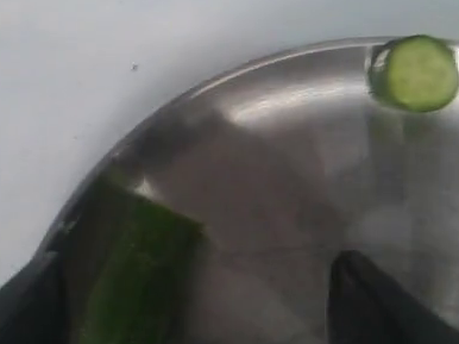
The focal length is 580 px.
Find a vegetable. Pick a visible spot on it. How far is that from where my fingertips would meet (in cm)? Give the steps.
Where the fingertips would meet: pixel (201, 313), depth ≈ 12.0 cm
Vegetable: pixel (414, 75), depth ≈ 20.4 cm
Forward = object depth - fingertip depth = 20.4 - 12.0 = 8.4 cm
Right of the fingertips ≈ 7.6 cm
Down from the fingertips ≈ -6.1 cm
Total distance = √(forward² + right² + down²) = √(8.4² + 7.6² + (-6.1)²) = 12.9 cm
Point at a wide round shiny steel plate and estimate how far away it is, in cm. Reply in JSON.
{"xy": [299, 170], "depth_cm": 21.7}
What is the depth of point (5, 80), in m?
0.257
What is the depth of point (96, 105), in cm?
24.4
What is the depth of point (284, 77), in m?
0.228
